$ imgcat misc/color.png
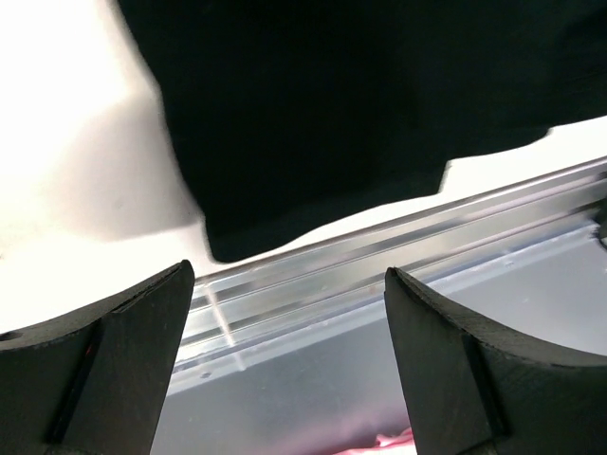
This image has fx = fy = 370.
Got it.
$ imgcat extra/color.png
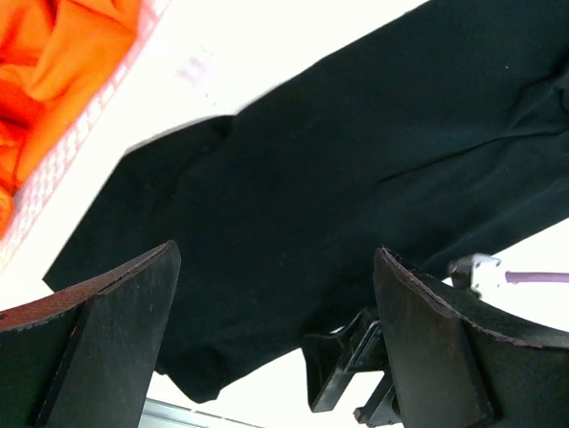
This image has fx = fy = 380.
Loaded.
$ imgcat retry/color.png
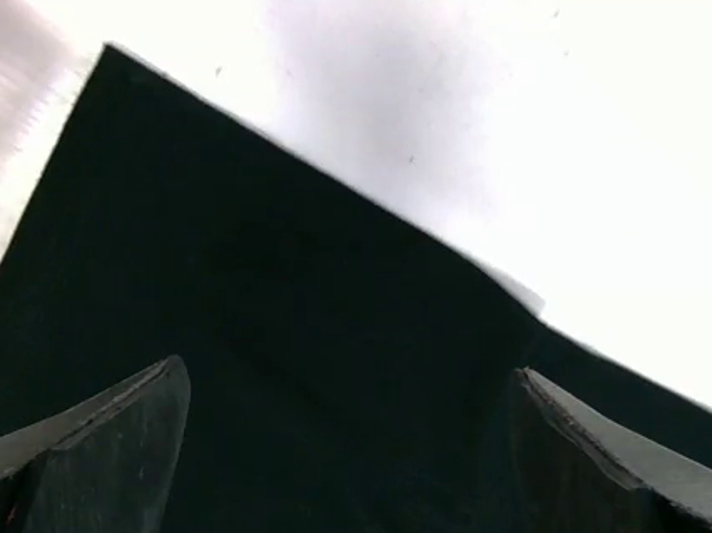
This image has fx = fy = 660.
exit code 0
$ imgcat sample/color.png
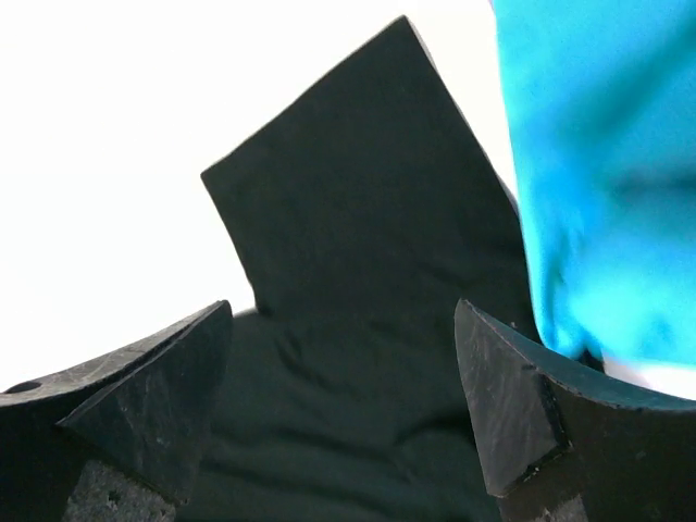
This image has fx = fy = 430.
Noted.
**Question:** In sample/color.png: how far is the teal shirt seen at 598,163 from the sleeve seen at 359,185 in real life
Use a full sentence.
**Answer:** The teal shirt seen at 598,163 lies at a distance from the sleeve seen at 359,185 of about 15.1 centimetres.

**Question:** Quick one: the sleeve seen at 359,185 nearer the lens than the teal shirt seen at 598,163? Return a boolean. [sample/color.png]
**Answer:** False

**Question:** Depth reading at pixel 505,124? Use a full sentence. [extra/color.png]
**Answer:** The depth at pixel 505,124 is 31.3 centimetres.

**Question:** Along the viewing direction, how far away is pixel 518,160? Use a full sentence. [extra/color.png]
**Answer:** Looking through the camera, pixel 518,160 is about 33.4 centimetres away.

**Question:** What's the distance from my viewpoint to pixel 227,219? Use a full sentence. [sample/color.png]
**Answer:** The camera is separated from pixel 227,219 by 34.6 centimetres.

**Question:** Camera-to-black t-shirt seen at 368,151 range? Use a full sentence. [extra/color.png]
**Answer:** Seen from the camera, the black t-shirt seen at 368,151 lies at a depth of 29.8 centimetres.

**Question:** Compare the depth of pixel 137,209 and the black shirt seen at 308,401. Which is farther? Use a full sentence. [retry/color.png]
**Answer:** Of pixel 137,209 and the black shirt seen at 308,401, the more distant from the viewpoint is the black shirt seen at 308,401.

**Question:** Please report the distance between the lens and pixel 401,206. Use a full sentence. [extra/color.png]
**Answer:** The camera sees pixel 401,206 at a depth of 32.8 centimetres.

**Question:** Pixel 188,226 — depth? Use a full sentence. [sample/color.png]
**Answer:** Pixel 188,226 sits 36.3 centimetres from the camera.

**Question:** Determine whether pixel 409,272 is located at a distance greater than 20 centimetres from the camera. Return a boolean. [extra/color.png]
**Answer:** False

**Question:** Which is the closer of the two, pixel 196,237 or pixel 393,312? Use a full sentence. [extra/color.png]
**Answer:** The nearer to the camera, of pixel 196,237 and pixel 393,312, is pixel 393,312.

